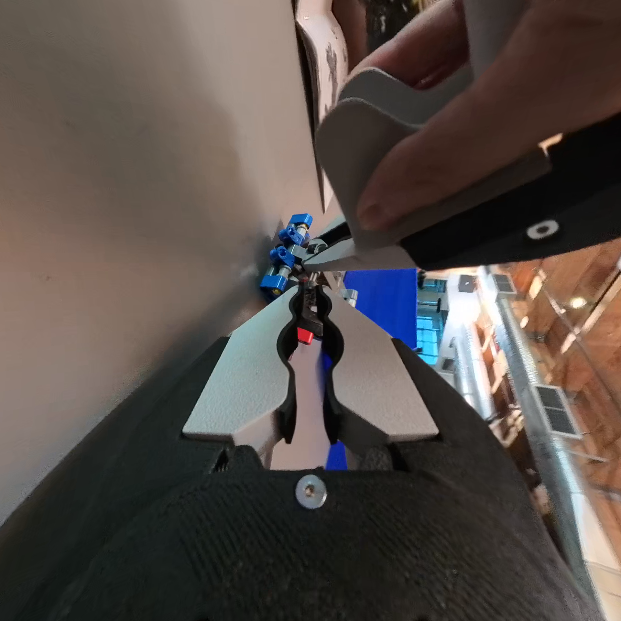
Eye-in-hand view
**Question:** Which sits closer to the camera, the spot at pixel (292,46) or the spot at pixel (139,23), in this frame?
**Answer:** The spot at pixel (139,23).

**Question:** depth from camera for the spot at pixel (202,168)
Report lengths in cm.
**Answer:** ~10 centimetres.

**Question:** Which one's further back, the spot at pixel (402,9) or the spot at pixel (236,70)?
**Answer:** The spot at pixel (402,9).

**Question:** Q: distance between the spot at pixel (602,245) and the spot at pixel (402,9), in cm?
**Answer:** ~515 centimetres.

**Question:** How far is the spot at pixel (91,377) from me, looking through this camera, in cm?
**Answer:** ~7 centimetres.

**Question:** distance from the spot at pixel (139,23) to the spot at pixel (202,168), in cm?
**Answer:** ~4 centimetres.

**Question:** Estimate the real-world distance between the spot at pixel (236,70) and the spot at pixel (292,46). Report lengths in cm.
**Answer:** ~8 centimetres.

